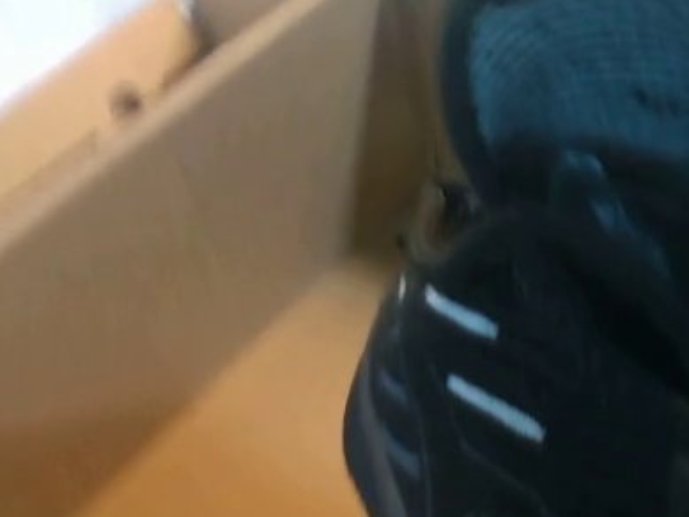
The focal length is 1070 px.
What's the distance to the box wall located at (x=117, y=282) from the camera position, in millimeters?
approx. 418 millimeters

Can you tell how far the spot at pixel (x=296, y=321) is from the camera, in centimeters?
approx. 50.1 centimeters

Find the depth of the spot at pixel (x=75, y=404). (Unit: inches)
approx. 16.9 inches

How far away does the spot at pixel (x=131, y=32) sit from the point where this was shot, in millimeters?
approx. 600 millimeters

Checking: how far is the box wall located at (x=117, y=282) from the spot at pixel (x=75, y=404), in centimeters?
approx. 5.3 centimeters

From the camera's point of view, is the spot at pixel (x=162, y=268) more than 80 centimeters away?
no

